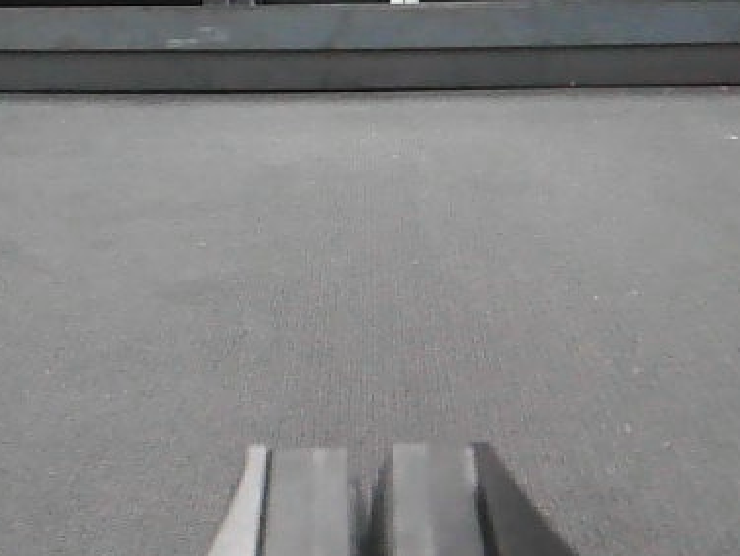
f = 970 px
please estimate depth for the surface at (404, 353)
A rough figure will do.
47 centimetres

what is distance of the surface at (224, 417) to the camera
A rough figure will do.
42 centimetres

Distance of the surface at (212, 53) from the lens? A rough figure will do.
94 centimetres

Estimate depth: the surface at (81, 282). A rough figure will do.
55 centimetres

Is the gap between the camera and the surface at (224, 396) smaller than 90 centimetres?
yes

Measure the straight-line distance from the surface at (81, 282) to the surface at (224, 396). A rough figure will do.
16 centimetres

